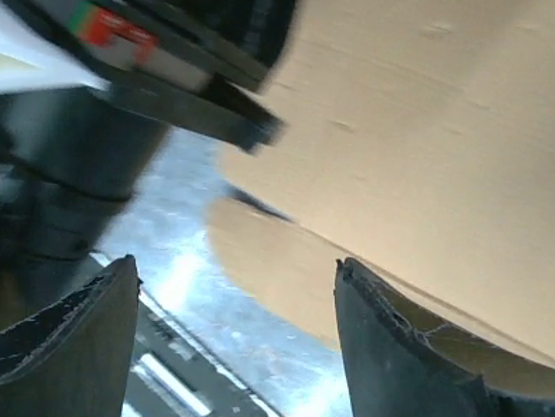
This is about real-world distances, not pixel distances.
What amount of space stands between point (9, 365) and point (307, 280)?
11.24 inches

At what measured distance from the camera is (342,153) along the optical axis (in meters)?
0.31

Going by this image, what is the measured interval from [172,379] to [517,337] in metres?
0.26

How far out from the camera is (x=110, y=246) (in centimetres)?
42.2

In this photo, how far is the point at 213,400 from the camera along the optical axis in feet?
1.42

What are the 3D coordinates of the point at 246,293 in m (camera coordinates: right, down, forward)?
(-0.022, 0.059, 0.381)

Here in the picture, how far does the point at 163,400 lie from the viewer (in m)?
0.46

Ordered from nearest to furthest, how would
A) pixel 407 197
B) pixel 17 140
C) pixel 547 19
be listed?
pixel 17 140
pixel 547 19
pixel 407 197

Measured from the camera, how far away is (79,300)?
0.11m

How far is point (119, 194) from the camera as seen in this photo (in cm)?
16.8

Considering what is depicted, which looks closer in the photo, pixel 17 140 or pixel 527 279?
pixel 17 140

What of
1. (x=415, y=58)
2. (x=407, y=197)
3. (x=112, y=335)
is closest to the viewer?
(x=112, y=335)

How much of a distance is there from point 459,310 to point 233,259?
14.6 cm

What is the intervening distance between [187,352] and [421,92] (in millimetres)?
265

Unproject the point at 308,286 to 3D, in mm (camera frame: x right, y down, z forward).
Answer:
(19, 50, 356)

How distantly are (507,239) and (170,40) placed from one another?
222mm

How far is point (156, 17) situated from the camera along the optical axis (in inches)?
5.43

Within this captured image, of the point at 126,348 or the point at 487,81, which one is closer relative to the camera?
the point at 126,348

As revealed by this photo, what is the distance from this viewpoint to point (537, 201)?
11.02 inches

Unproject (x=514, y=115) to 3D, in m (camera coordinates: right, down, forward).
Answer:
(0.113, -0.045, 0.271)

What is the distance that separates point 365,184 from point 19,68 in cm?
22.9

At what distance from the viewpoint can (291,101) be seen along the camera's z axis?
0.32m

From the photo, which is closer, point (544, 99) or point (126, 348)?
point (126, 348)
